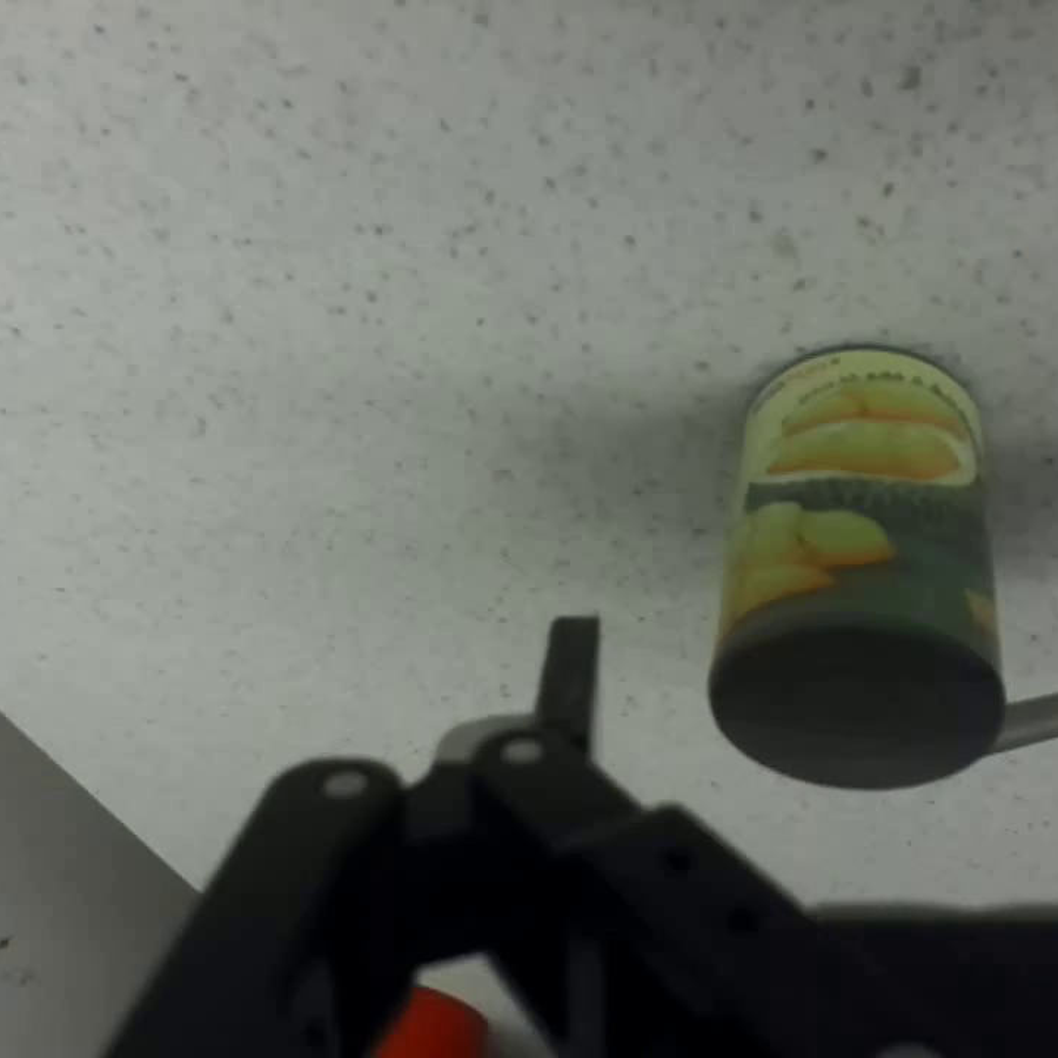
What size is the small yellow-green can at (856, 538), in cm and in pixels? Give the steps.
Actual span ≈ 7.2 cm
Opposite edges: (856, 347), (856, 786)
Span in the image = 786 - 347 = 439 px
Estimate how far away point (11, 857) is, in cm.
43.3
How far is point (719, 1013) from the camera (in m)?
0.078
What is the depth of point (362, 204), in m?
0.179
